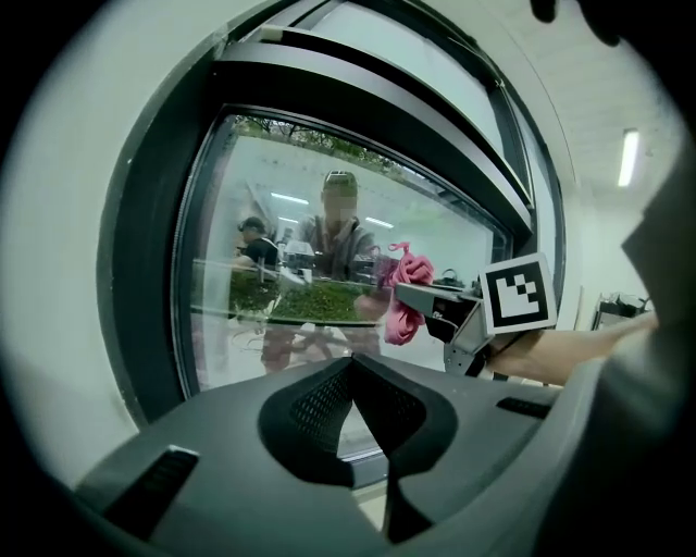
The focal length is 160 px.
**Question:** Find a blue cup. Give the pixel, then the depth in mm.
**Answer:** There isn't a blue cup in this view.

